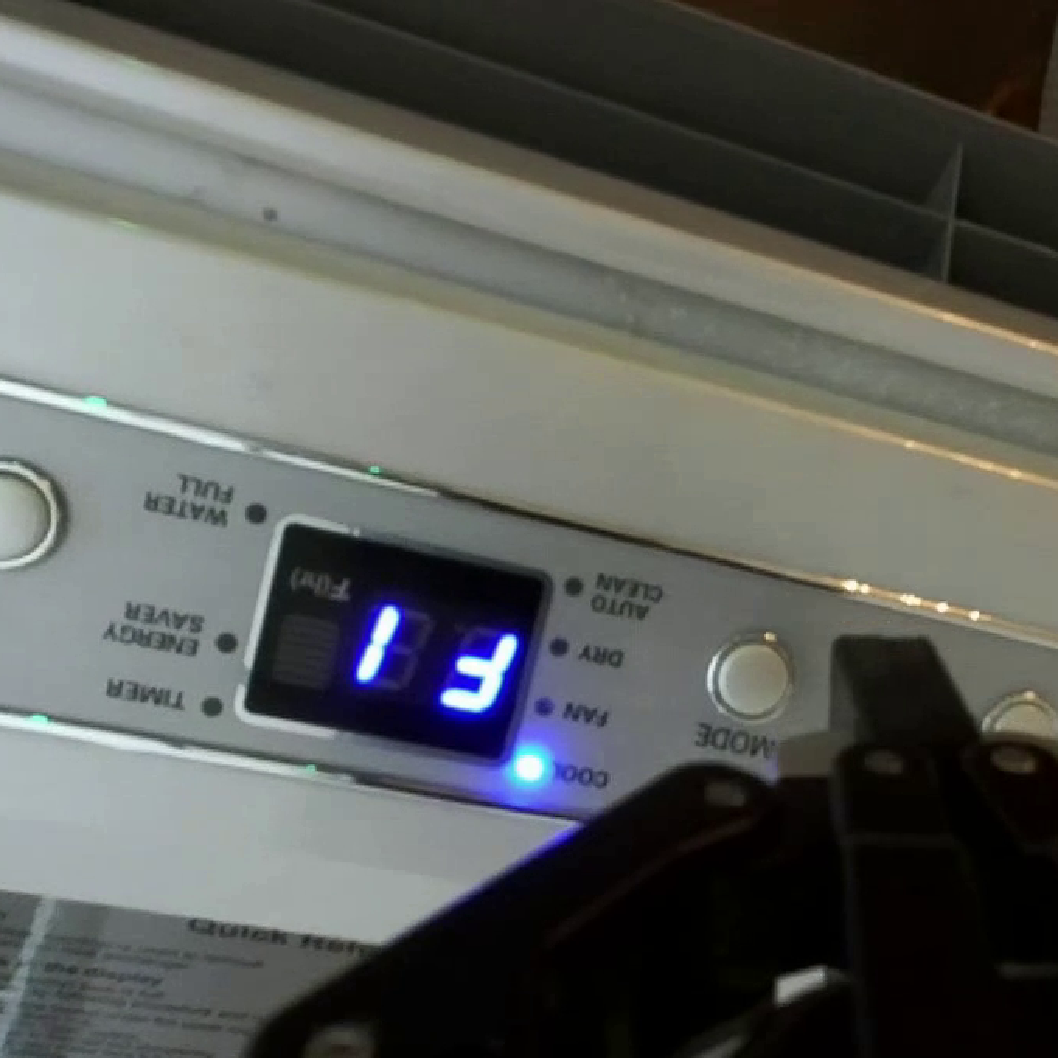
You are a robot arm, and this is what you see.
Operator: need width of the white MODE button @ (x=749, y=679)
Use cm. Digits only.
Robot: 1.4
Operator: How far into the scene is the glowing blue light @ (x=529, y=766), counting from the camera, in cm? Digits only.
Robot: 18.6
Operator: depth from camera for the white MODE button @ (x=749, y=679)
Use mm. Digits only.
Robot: 190
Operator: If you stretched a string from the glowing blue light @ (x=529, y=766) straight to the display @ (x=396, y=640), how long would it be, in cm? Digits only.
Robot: 3.0
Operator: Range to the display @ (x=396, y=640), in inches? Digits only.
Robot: 7.0
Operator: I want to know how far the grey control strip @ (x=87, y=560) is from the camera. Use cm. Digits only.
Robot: 16.7
